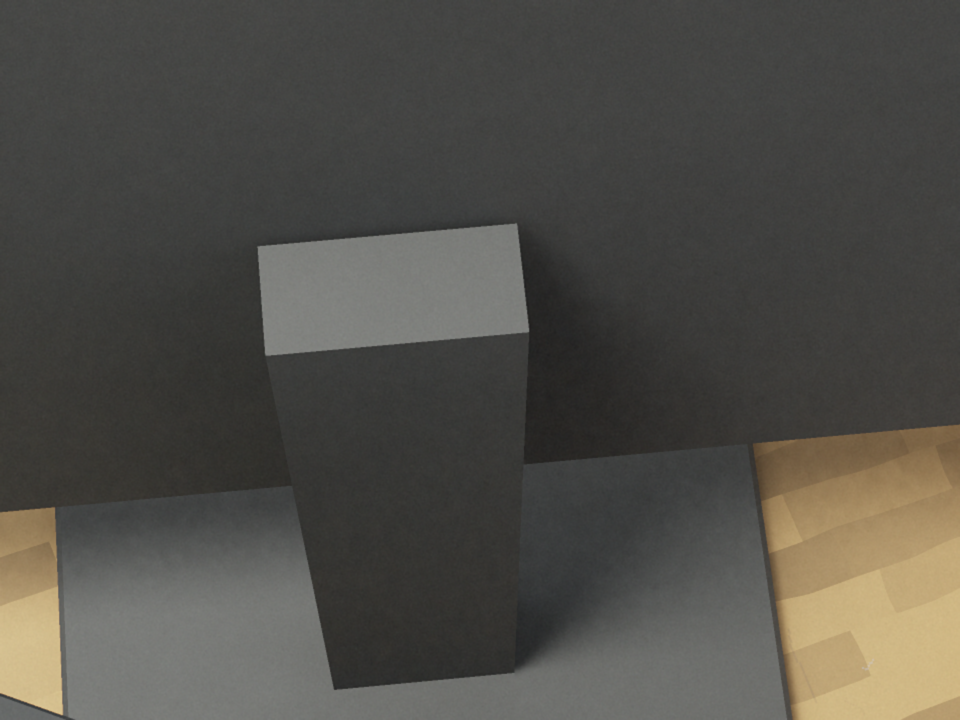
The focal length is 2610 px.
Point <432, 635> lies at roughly 0.75 m from the camera.
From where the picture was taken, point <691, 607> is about 0.80 m away.
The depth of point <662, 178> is 0.54 m.
